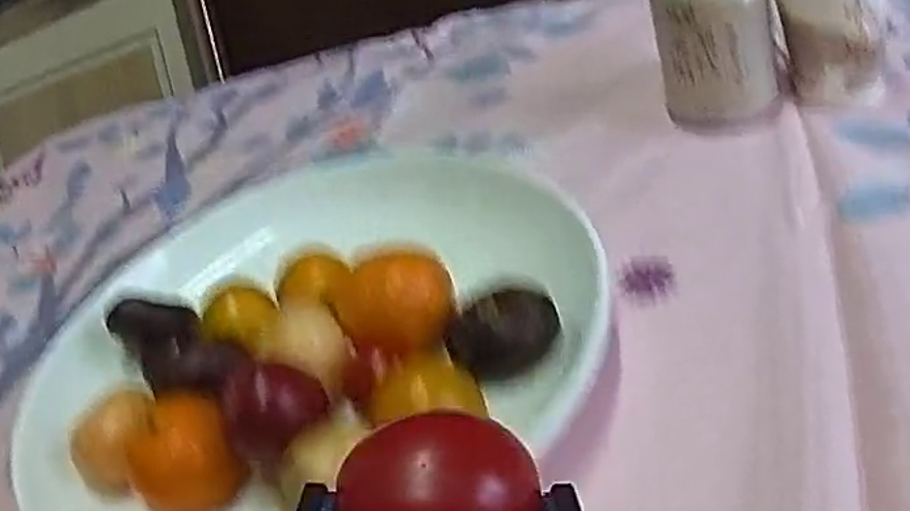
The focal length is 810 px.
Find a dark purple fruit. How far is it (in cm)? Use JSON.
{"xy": [498, 336], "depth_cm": 28.9}
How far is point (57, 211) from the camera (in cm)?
57.5
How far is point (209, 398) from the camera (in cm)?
29.1
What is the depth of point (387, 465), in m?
0.117
